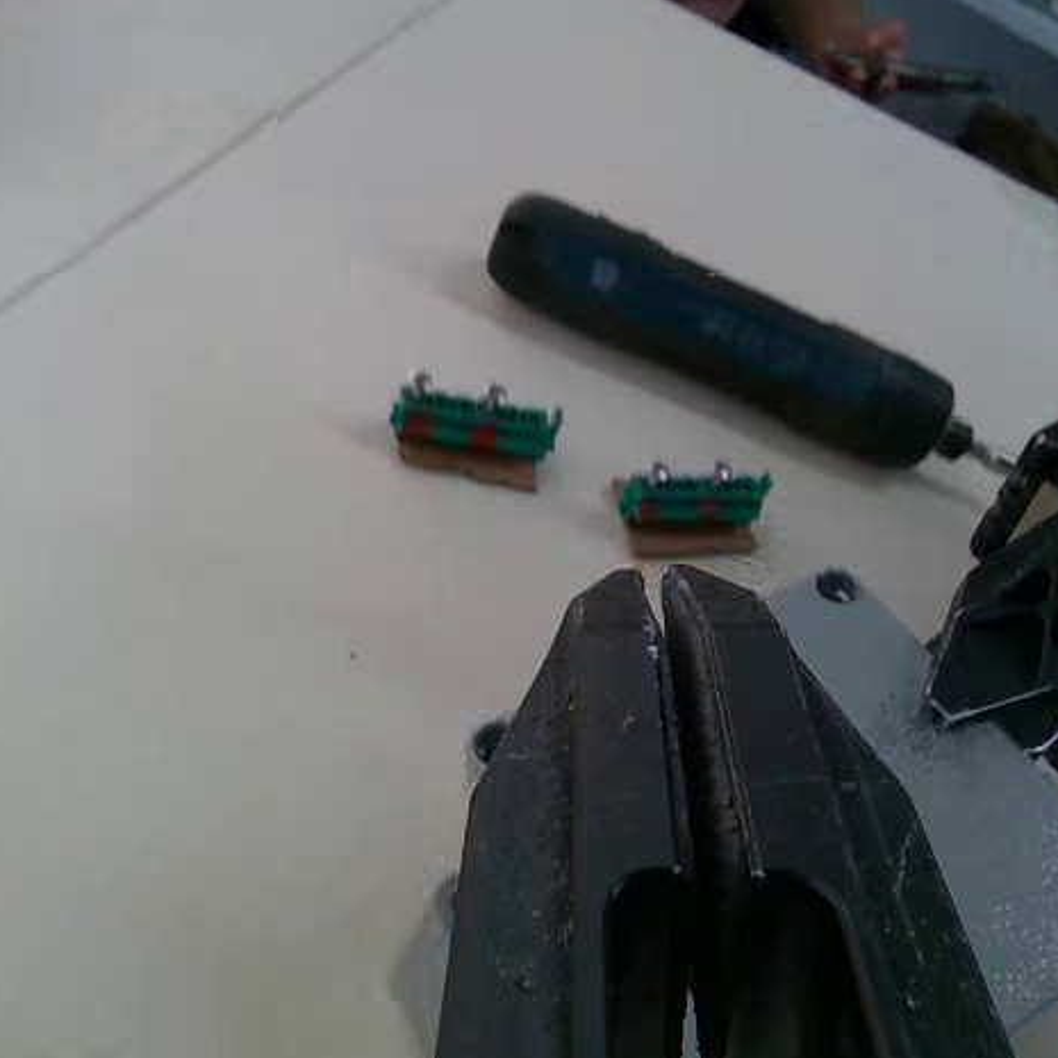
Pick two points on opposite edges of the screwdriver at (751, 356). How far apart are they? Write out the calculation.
True size ≈ 3.4 cm
Edges: (735, 392), (776, 300)
Size in the image = sqrt((776 - 735)^2 + (392 - 300)^2) = 101 px
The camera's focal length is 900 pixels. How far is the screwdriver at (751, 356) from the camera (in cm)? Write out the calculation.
Depth = focal length * true size / size in the image = 900 * 3.4 / 101 = 30.3 cm
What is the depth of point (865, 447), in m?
0.32
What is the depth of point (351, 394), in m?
0.27
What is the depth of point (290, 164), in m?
0.33
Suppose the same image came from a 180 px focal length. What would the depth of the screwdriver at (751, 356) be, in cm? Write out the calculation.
Depth = focal length * true size / size in the image = 180 * 3.4 / 101 = 6.1 cm
